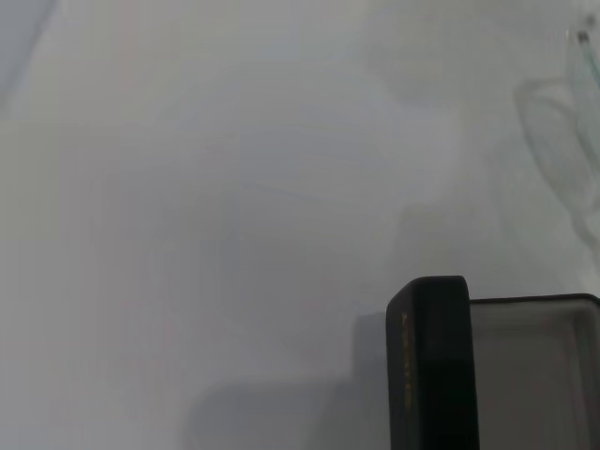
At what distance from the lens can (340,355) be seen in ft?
0.872

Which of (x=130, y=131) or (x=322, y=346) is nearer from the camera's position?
(x=322, y=346)

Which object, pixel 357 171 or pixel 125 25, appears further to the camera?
pixel 125 25

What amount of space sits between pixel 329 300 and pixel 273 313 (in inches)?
1.12

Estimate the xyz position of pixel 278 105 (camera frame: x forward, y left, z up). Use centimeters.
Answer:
(31.2, 0.8, 6.7)

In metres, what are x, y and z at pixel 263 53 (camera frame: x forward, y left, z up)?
(0.324, 0.017, 0.098)

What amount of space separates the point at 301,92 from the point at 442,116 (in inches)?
3.02

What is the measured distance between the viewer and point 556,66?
0.277 m

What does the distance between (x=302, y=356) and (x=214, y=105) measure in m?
0.149

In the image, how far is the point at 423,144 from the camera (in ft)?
0.933

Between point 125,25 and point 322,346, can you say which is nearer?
point 322,346

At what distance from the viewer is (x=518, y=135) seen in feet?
0.898

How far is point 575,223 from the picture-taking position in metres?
0.257

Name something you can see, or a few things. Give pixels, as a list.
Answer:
- glasses (561, 141)
- case (429, 361)

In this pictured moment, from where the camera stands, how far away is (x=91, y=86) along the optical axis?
35.1 cm

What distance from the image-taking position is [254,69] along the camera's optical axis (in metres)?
0.323

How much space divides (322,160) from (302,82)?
1.90 inches

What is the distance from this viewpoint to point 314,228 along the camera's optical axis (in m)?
0.287
